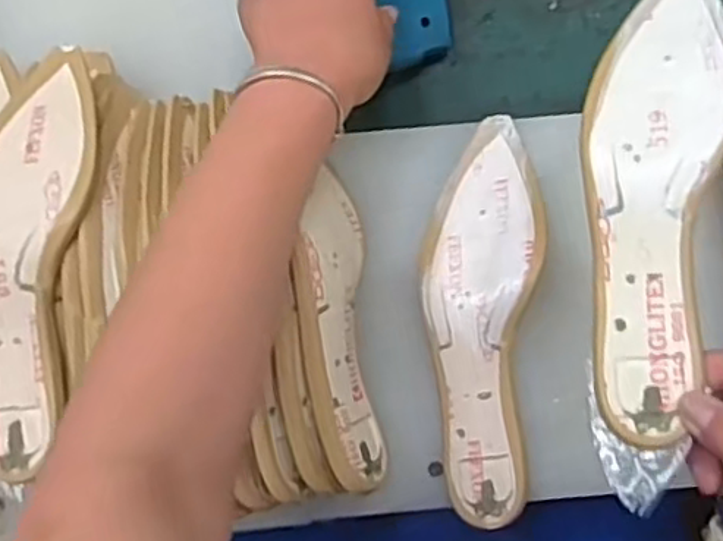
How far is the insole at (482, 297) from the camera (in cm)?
51.4
